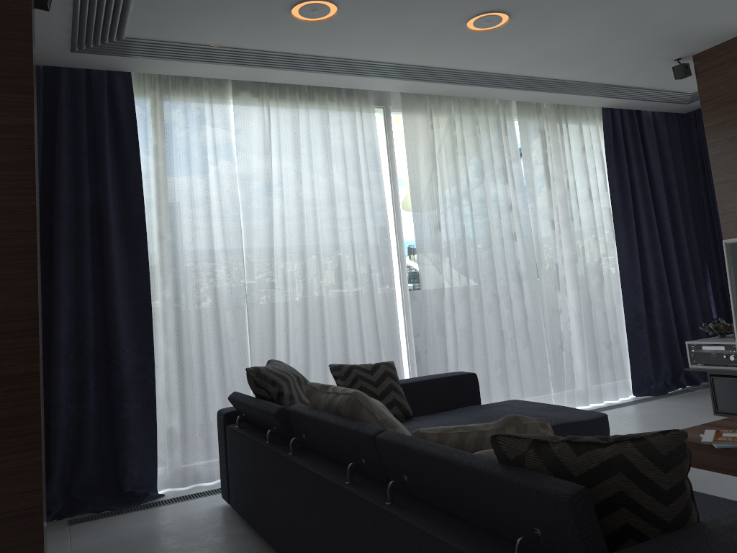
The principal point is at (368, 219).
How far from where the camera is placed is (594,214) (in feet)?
18.4

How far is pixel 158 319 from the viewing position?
12.8ft

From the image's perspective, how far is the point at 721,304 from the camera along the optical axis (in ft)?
19.5

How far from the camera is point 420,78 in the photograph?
454 cm

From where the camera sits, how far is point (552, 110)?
218 inches

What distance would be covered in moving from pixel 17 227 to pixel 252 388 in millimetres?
1338

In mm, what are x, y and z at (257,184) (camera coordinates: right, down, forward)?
(-761, -240, 4353)

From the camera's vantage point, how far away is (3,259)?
2.10 meters

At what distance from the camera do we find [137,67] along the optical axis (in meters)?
3.89

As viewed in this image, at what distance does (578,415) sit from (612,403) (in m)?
2.09

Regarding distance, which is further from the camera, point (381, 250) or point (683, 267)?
point (683, 267)

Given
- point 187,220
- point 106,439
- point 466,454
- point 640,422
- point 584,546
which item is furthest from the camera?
point 640,422

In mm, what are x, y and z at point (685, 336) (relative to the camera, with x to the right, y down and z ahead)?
(2862, 1055, 5740)

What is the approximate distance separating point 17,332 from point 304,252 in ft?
7.77

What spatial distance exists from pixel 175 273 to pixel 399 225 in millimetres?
1711

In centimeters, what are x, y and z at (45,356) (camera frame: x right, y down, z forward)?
(-182, 77, 358)

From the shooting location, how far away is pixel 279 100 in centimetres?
452

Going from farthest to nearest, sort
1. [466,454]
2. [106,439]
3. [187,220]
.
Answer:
[187,220] > [106,439] > [466,454]

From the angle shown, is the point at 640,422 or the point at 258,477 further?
the point at 640,422

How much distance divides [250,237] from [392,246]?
44.5 inches

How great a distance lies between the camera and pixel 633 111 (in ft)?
19.4

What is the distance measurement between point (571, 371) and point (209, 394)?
9.49 feet

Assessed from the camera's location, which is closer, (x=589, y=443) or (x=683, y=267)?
(x=589, y=443)
